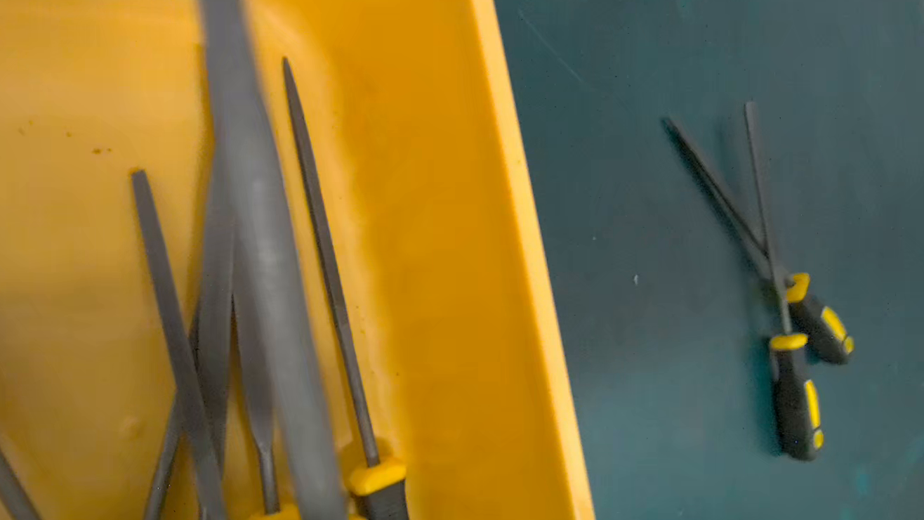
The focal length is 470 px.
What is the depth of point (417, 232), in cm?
11.9
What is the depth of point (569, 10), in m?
0.20
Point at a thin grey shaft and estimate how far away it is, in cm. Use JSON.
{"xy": [155, 247], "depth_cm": 11.8}
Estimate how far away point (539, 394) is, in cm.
9.3
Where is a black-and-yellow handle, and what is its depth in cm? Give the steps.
Location: (792, 384)
Edge pixels: (786, 334), (804, 460)
Size in pixels = √((804 − 786)² + (460 − 334)²) = 127 px
Physical size ≈ 6.1 cm
Depth = focal length × physical size / size in pixels = 470 × 6.1 / 127 = 22.6 cm
